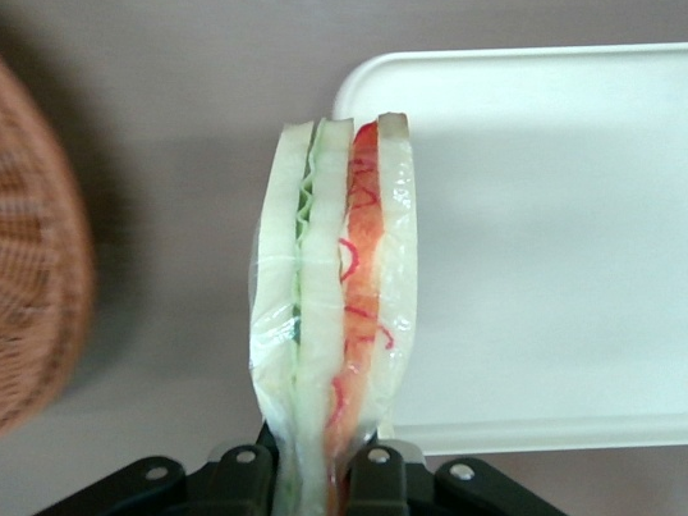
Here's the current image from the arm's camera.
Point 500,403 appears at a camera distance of 344 mm.
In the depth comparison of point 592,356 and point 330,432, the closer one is point 330,432.
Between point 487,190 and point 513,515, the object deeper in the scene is point 487,190.
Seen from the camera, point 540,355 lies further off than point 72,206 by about 89 mm.
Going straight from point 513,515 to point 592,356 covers 272 mm.
